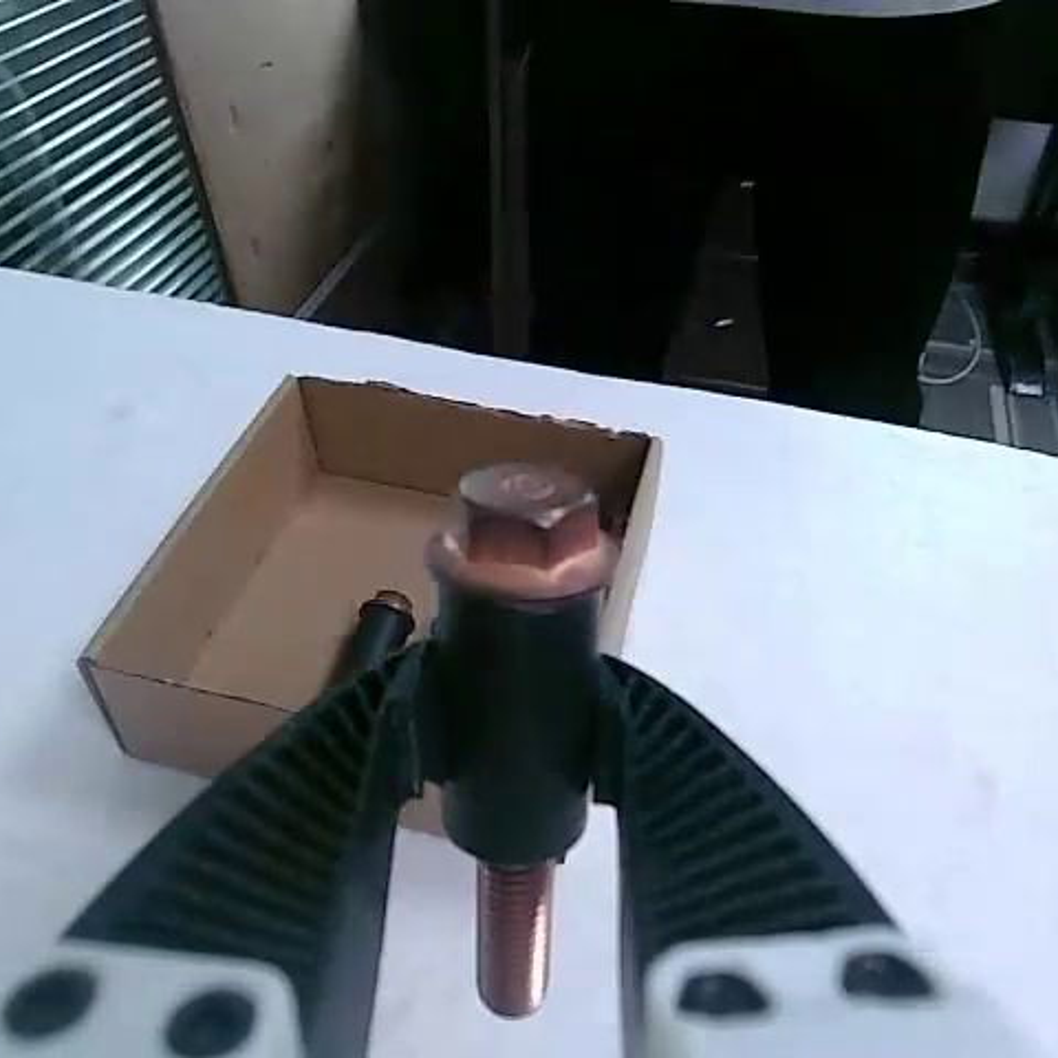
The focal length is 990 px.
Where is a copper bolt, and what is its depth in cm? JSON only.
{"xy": [512, 893], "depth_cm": 14.1}
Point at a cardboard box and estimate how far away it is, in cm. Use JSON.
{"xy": [320, 508], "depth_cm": 41.7}
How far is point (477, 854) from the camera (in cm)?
13.6
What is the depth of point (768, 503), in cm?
42.5
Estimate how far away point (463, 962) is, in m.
0.280
